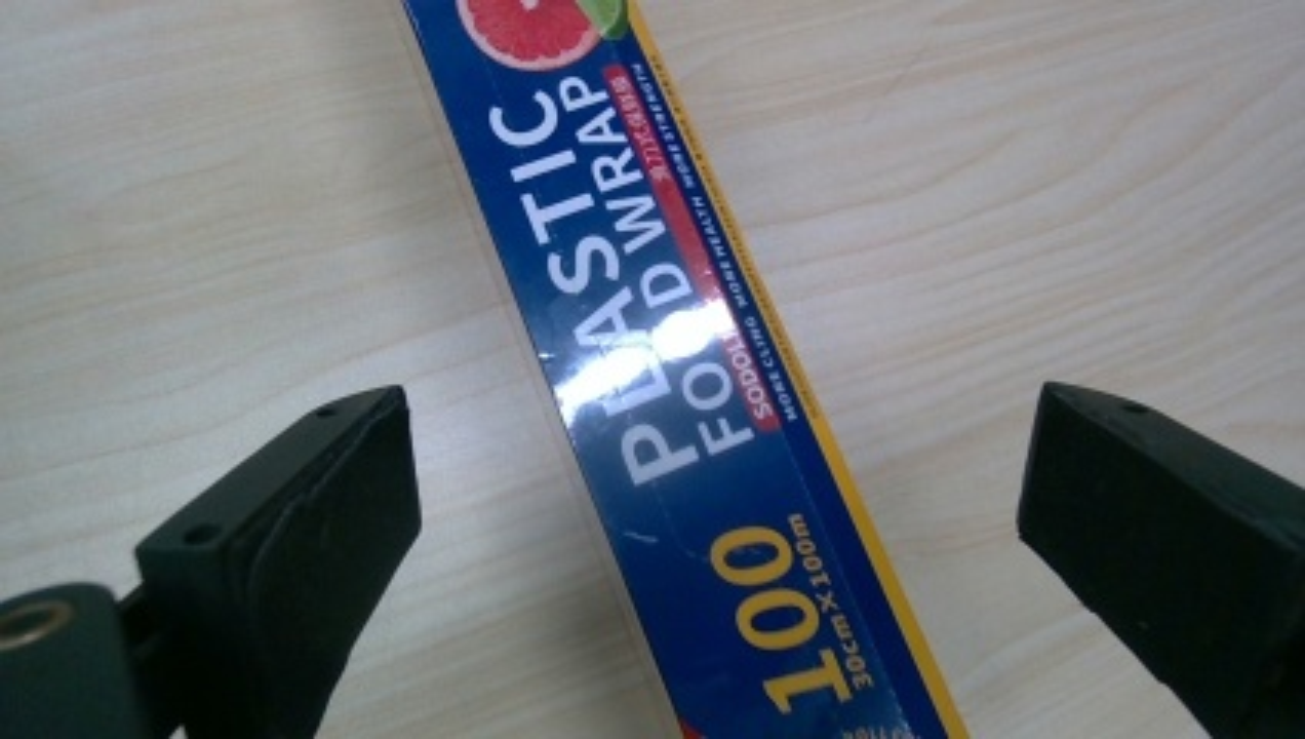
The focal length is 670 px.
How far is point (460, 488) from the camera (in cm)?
17.1
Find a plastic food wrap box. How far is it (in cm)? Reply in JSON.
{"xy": [786, 638], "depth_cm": 12.3}
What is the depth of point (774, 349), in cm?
13.5
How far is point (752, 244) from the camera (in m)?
0.20
